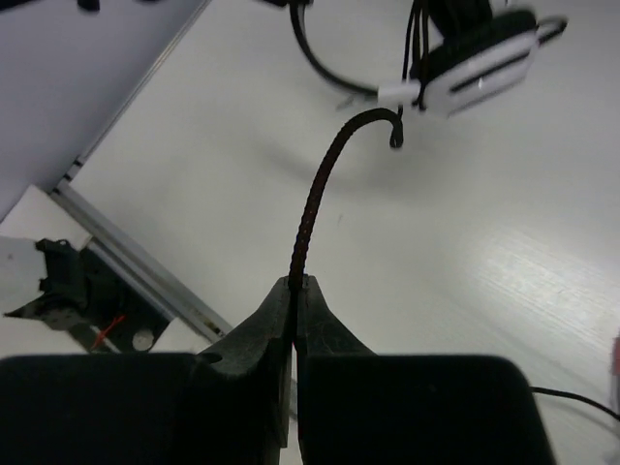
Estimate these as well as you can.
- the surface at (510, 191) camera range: 16.9 in
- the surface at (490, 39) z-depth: 10.8 in
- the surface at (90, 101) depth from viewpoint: 25.8 in
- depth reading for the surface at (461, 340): 15.7 in
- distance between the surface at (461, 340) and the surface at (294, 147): 12.5 in
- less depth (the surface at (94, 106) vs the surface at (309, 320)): the surface at (309, 320)
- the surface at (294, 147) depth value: 20.6 in
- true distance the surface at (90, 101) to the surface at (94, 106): 0.4 in
